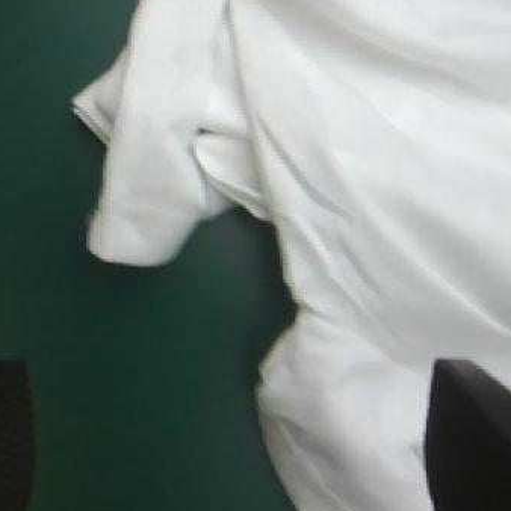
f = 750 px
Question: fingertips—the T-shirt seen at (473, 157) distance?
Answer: I'd put it at 220 mm.

